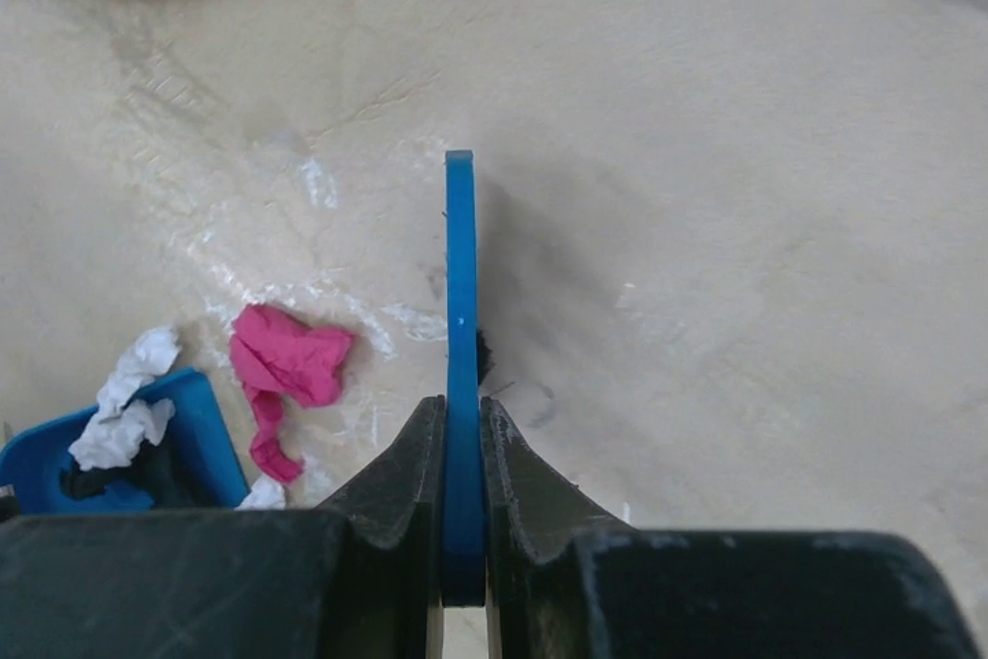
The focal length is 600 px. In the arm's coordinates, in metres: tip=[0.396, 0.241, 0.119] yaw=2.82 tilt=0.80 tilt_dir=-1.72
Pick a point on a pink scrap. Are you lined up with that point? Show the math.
Pink scrap: at (286, 353)
Going straight down, the gripper lands at: (507, 393)
Gap right in the picture ≈ -0.092 m
Gap up in the picture ≈ 0.017 m
Picture right, in the arm's axes = (cos(yaw), sin(yaw)) = (cos(2.82), sin(2.82)) = (-0.949, 0.316)
Picture up, in the arm's axes = (-sin(yaw), cos(yaw)) = (-0.316, -0.949)
Move = gap right × picture right + gap up × picture up = -0.092 × (-0.949, 0.316) + 0.017 × (-0.316, -0.949) = (0.082, -0.045) m
New position = tip + move = (0.396, 0.241) + (0.082, -0.045) = (0.478, 0.196) m
Length of the move = √(0.082² + (-0.045)²) = 0.094 m
Lined up (within 0.02 m)? 0.094 ≥ 0.02, so no
